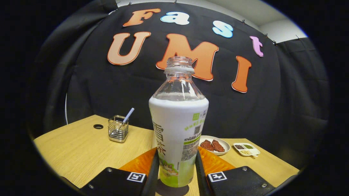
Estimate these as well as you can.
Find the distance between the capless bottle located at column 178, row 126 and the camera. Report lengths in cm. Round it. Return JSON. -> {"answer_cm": 8}
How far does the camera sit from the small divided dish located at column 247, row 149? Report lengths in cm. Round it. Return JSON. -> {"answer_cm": 39}
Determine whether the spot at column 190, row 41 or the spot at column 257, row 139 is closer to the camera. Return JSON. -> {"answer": "spot at column 190, row 41"}
